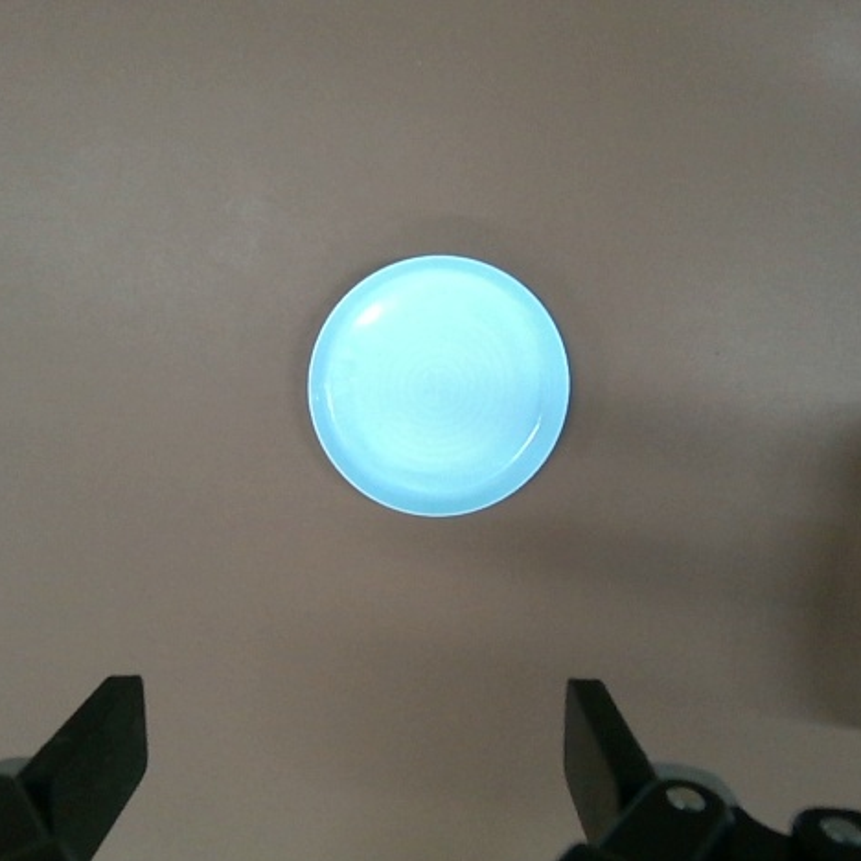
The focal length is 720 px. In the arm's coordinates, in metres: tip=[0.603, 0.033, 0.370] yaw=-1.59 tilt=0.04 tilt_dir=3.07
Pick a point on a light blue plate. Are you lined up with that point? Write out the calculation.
Light blue plate: at (440, 368)
Going straight down, the gripper lands at: (387, 470)
Offset right in the picture ≈ 0.041 m
Offset up in the picture ≈ 0.075 m
Picture right, in the arm's axes = (cos(yaw), sin(yaw)) = (cos(-1.59), sin(-1.59)) = (-0.019, -1.000)
Picture up, in the arm's axes = (-sin(yaw), cos(yaw)) = (1.000, -0.019)
Move = offset right · picture right + offset up · picture up = 0.041 · (-0.019, -1.000) + 0.075 · (1.000, -0.019) = (0.074, -0.042) m
Target = tip + move = (0.603, 0.033) + (0.074, -0.042) = (0.677, -0.009) m
Length of the move = √(0.074² + (-0.042)²) = 0.085 m
Lined up (within 0.02 m)? 0.085 ≥ 0.02, so no
